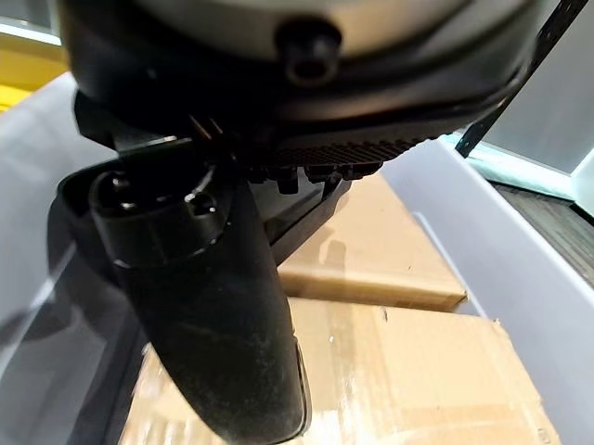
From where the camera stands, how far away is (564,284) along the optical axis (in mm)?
198

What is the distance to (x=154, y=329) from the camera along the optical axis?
62 mm

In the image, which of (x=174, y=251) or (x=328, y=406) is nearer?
(x=174, y=251)

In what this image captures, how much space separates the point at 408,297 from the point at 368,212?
88mm

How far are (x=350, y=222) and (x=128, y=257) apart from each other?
215 millimetres

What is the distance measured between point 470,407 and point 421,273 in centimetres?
10.1

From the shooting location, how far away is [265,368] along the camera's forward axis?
7.4 cm

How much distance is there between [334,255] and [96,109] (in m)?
0.18

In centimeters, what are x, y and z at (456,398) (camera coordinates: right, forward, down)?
(9.2, 16.0, 9.6)

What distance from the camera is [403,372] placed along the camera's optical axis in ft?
0.53

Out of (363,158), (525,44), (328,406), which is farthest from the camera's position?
(328,406)

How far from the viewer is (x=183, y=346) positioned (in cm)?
6.5

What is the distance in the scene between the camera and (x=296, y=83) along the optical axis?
4.8 cm

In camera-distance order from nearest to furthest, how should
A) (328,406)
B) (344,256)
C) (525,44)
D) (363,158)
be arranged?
(525,44), (363,158), (328,406), (344,256)

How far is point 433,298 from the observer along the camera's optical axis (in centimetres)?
23.2

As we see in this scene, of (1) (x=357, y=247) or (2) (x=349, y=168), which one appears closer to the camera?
(2) (x=349, y=168)

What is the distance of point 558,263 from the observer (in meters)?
0.21

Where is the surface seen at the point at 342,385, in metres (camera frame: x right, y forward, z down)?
(0.024, 0.146, 0.080)

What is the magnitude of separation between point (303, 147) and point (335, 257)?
0.532 ft

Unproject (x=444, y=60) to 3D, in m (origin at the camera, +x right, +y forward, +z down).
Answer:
(0.024, 0.046, -0.028)

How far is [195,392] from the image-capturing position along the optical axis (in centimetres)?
7.3

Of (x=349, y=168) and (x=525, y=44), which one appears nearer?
(x=525, y=44)

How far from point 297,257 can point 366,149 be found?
0.15 metres
